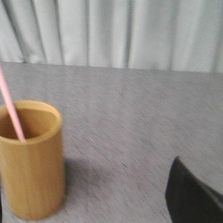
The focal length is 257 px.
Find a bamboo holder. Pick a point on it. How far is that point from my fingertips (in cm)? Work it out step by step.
Where the fingertips would meet: pixel (83, 190), depth ≈ 11.7 cm
Bamboo holder: pixel (32, 162), depth ≈ 27.4 cm
Ahead = object depth - fingertip depth = 27.4 - 11.7 = 15.7 cm
Right of the fingertips ≈ -5.1 cm
Down from the fingertips ≈ 1.4 cm
Straight-line distance = sqrt(ahead^2 + right^2 + down^2) = sqrt(15.7^2 + (-5.1)^2 + 1.4^2) = 16.6 cm
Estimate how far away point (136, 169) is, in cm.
40.4
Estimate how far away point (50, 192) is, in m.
0.31
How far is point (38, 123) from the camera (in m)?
0.33
